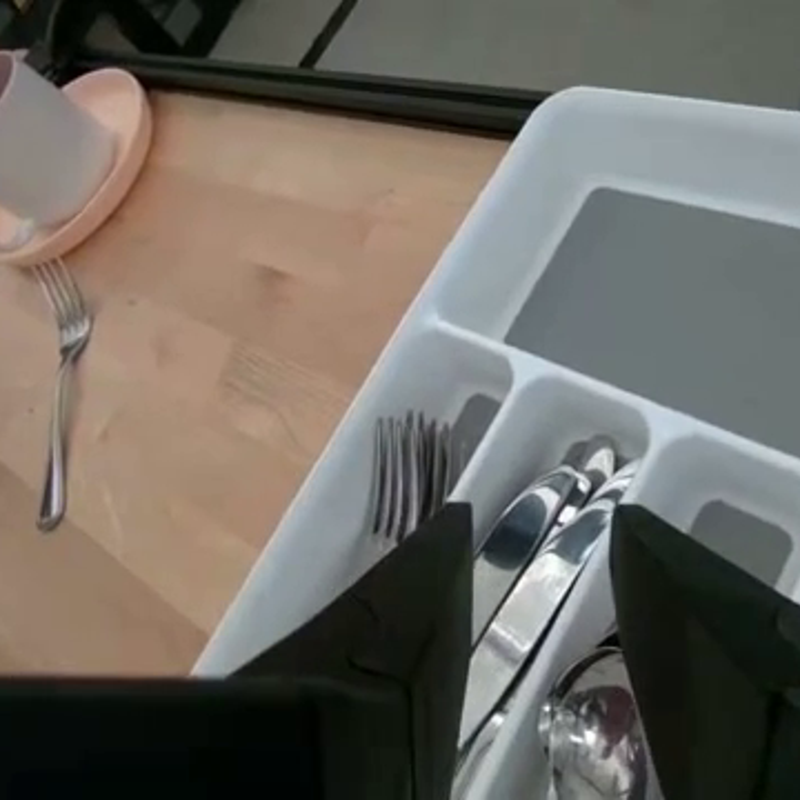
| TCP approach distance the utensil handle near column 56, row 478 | 30 cm |
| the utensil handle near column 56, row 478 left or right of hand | left |
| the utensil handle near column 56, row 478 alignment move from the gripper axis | 27 cm left, 14 cm down |
